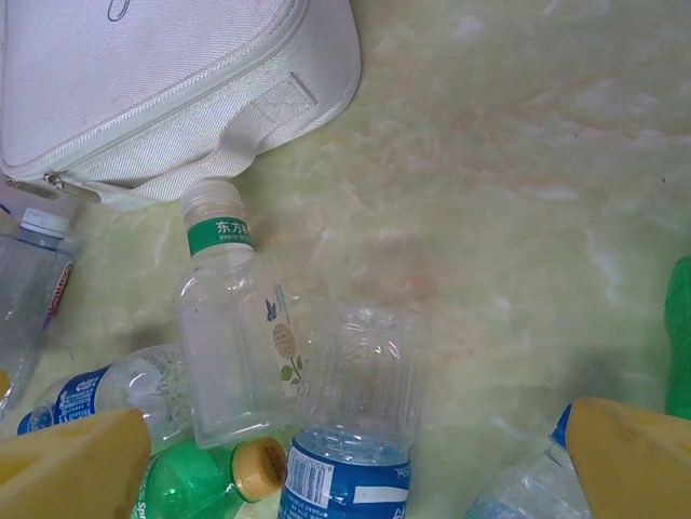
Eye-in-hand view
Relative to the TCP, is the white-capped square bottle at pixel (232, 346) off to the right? No
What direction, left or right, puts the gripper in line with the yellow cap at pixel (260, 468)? Left
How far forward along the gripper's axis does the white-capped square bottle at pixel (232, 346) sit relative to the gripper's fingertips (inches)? 4.6 inches
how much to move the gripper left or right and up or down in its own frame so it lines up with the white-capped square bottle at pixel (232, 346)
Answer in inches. 2.5 inches left, 2.6 inches down
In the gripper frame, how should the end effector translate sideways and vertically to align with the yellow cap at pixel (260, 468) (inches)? 1.9 inches left, 4.8 inches down
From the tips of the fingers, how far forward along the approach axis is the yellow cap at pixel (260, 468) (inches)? 3.4 inches
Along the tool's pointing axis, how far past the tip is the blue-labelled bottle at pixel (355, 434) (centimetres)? 7.3 centimetres
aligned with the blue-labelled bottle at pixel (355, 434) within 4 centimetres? No
